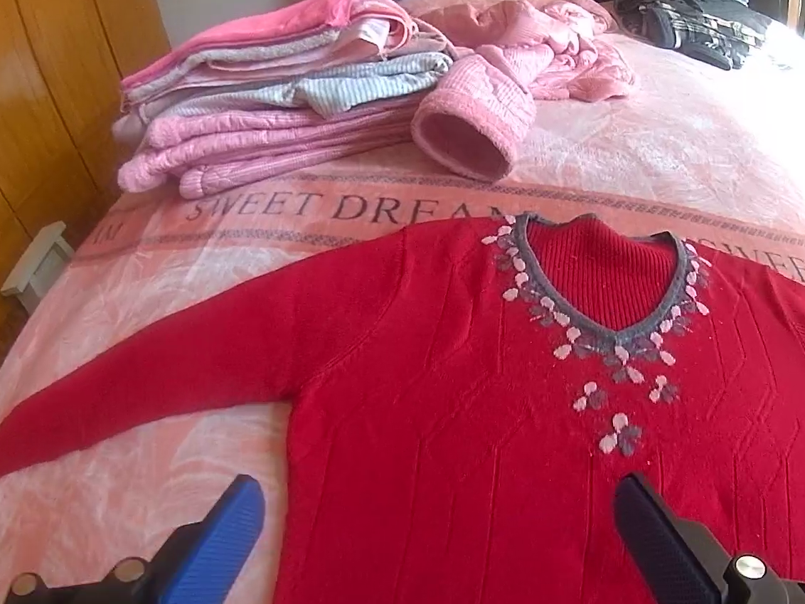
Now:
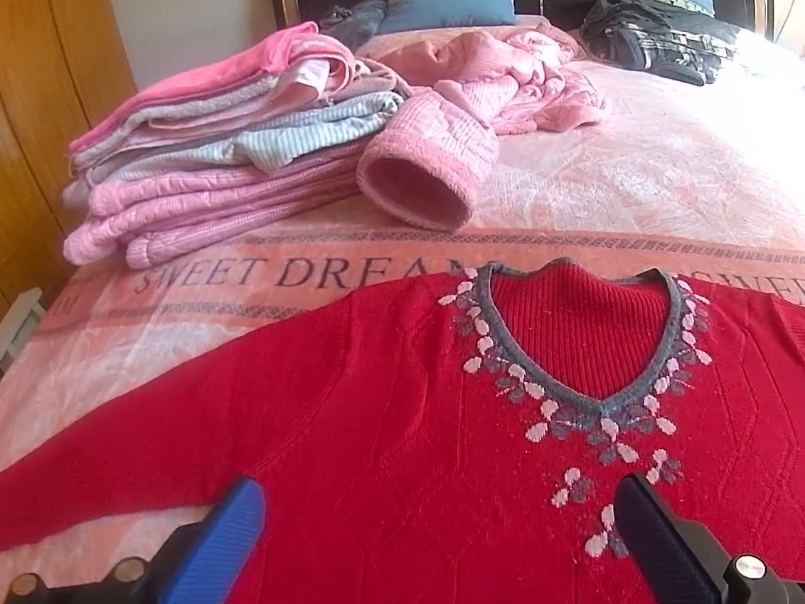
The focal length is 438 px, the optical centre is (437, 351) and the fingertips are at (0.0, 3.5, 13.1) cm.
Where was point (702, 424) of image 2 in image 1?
[697, 361]
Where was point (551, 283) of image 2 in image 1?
[578, 234]
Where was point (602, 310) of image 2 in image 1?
[620, 260]
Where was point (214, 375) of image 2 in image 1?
[277, 292]
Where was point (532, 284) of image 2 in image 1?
[562, 233]
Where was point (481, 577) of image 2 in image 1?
[516, 462]
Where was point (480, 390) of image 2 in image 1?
[516, 314]
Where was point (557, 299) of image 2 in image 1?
[583, 247]
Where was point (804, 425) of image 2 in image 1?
[784, 376]
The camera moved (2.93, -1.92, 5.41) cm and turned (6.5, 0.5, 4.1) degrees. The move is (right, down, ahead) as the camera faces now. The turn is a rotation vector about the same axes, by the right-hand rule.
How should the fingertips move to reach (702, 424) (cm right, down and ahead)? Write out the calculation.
Same point in image 1: (697, 361)
Lens distortion: too large to triangulate
Estimated depth ≈ 23.3 cm
Right of the camera ≈ 16.4 cm
Down from the camera ≈ 4.5 cm
From the fingertips = (right, down, depth) - fingertips = (16.4, 4.5, 23.3) - (0.0, 3.5, 13.1) = (16.4, 1.0, 10.2) cm
Is that point where the fingertips would close? no
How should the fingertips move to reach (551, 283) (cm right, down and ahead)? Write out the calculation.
Same point in image 1: (578, 234)
Lens distortion: too large to triangulate
Estimated depth ≈ 31.7 cm
Right of the camera ≈ 8.5 cm
Down from the camera ≈ -5.1 cm
From the fingertips = (right, down, depth) - fingertips = (8.5, -5.1, 31.7) - (0.0, 3.5, 13.1) = (8.5, -8.6, 18.6) cm
Is that point where the fingertips would close? no
